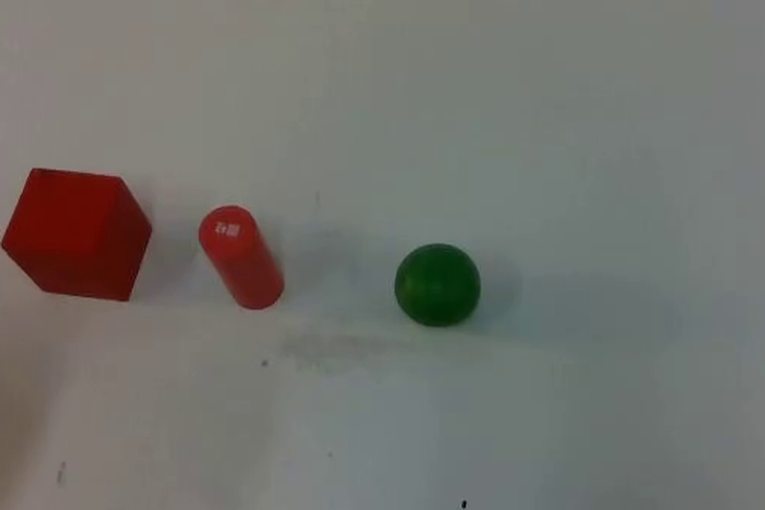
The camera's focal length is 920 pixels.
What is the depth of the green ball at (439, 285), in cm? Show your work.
Real size ≈ 4.3 cm
Edge pixels: (395, 285), (480, 285)
Apparent size = 480 - 395 = 85 px
Depth = focal length × real size / apparent size = 920 × 4.3 / 85 = 46.5 cm
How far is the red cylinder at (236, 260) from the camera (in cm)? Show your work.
Real size ≈ 2.7 cm
Edge pixels: (217, 272), (264, 244)
Apparent size = √((264 - 217)² + (272 - 244)²) = 55 px
Depth = focal length × real size / apparent size = 920 × 2.7 / 55 = 45.2 cm
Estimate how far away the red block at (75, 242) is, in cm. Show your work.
Real size ≈ 6.5 cm
Edge pixels: (69, 293), (84, 174)
Apparent size = √((84 - 69)² + (293 - 174)²) = 120 px
Depth = focal length × real size / apparent size = 920 × 6.5 / 120 = 49.8 cm
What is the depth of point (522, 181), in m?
0.53
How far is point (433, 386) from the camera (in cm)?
47.9
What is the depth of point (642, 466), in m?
0.46
